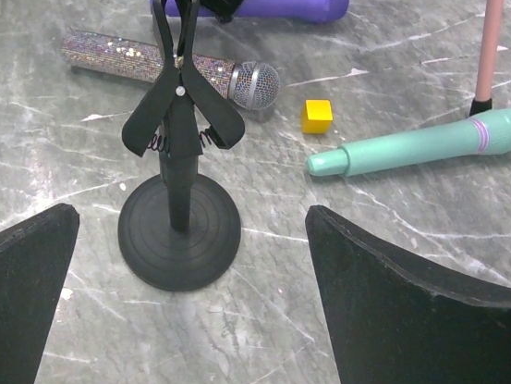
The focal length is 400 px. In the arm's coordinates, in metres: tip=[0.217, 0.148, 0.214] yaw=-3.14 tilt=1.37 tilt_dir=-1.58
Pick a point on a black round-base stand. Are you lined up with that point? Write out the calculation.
Black round-base stand: pixel (178, 261)
Going straight down, the gripper lands at: (187, 308)
Gap right in the image ≈ -0.008 m
Gap up in the image ≈ 0.037 m
Image right, in the arm's axes = (cos(yaw), sin(yaw)) = (cos(-3.14), sin(-3.14)) = (-1.000, -0.002)
Image up, in the arm's axes = (-sin(yaw), cos(yaw)) = (0.002, -1.000)
Move = gap right * image right + gap up * image up = -0.008 * (-1.000, -0.002) + 0.037 * (0.002, -1.000) = (0.008, -0.037) m
New position = tip + move = (0.217, 0.148) + (0.008, -0.037) = (0.225, 0.111) m
Distance to move = sqrt(0.008^2 + (-0.037)^2) = 0.038 m
Lined up (within 0.02 m)? 0.038 >= 0.02, so no
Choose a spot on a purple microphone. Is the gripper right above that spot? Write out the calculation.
Purple microphone: pixel (315, 2)
Going straight down, the gripper lands at: (187, 308)
Gap right in the image ≈ 0.142 m
Gap up in the image ≈ 0.333 m
Image right, in the arm's axes = (cos(yaw), sin(yaw)) = (cos(-3.14), sin(-3.14)) = (-1.000, -0.002)
Image up, in the arm's axes = (-sin(yaw), cos(yaw)) = (0.002, -1.000)
Move = gap right * image right + gap up * image up = 0.142 * (-1.000, -0.002) + 0.333 * (0.002, -1.000) = (-0.141, -0.333) m
New position = tip + move = (0.217, 0.148) + (-0.141, -0.333) = (0.076, -0.185) m
Distance to move = sqrt((-0.141)^2 + (-0.333)^2) = 0.362 m
Lined up (within 0.02 m)? 0.362 >= 0.02, so no
